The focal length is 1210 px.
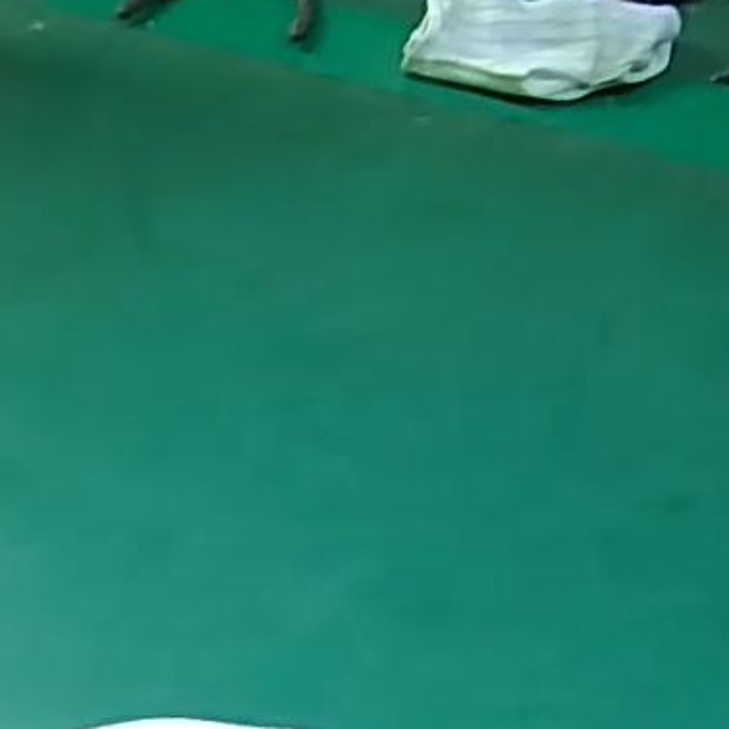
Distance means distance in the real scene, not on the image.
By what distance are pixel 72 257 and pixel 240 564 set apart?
0.181 m

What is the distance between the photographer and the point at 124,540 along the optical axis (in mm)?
399

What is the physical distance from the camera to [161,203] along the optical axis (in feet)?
1.745

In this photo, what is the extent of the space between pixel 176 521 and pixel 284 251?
0.485ft

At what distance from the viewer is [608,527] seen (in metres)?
0.406

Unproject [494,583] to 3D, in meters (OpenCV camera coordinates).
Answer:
(0.041, 0.070, 0.389)

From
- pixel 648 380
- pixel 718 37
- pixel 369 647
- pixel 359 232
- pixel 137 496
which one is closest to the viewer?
pixel 369 647

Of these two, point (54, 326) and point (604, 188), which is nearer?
point (54, 326)

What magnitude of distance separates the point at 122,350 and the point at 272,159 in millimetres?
145

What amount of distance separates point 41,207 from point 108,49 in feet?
0.463

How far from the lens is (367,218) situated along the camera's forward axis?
20.52 inches

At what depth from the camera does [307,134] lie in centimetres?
58.5

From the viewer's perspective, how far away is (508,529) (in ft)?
1.330

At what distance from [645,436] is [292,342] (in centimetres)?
13.6

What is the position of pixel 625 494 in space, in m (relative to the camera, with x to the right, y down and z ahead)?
(0.088, 0.044, 0.413)

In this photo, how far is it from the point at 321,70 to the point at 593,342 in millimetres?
253

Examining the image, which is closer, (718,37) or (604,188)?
(604,188)

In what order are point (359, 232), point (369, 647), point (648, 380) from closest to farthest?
point (369, 647), point (648, 380), point (359, 232)

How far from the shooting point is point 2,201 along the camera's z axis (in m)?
0.539

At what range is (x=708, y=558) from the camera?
39.6 centimetres

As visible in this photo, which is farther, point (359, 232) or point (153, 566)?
point (359, 232)

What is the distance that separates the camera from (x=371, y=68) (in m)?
0.626

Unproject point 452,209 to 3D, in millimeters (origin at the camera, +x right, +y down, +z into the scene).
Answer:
(38, -67, 523)
